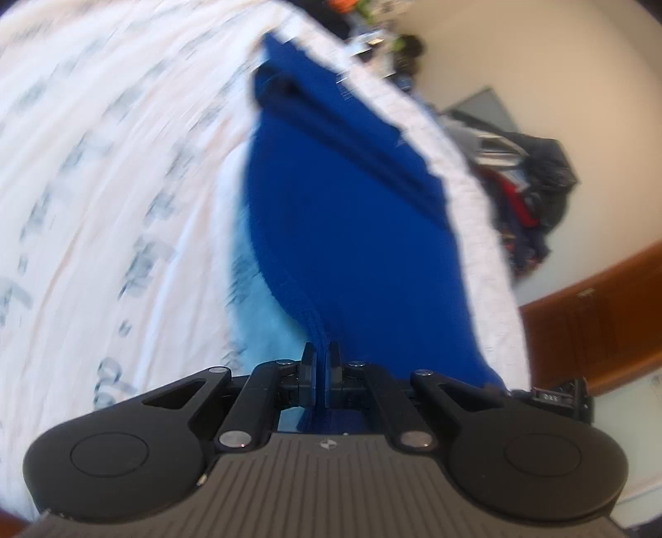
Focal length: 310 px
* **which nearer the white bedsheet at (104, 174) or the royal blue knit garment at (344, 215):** white bedsheet
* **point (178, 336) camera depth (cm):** 14.6
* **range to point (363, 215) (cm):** 32.6
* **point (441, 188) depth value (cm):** 59.3
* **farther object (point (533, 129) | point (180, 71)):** point (533, 129)
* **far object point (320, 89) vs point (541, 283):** point (541, 283)
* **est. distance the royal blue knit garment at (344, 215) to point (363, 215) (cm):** 3.7
